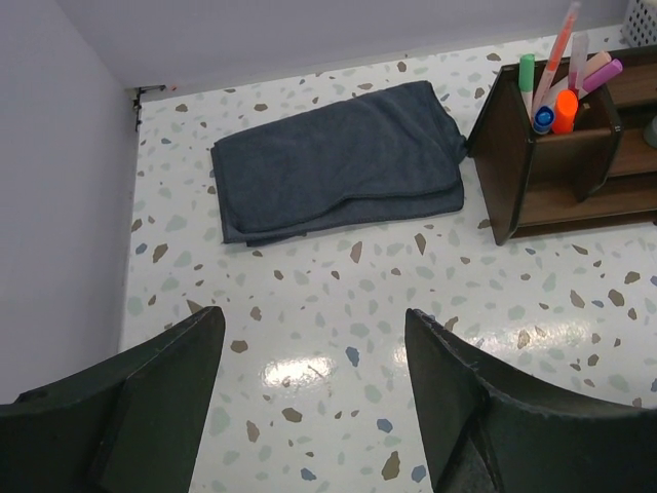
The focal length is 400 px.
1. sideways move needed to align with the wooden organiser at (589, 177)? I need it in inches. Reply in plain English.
The side-to-side move that centers the gripper on the wooden organiser at (589, 177) is 10.2 in to the right.
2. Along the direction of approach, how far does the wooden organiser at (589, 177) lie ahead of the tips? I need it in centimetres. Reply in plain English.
The approach depth from the fingertips to the wooden organiser at (589, 177) is about 22.8 cm.
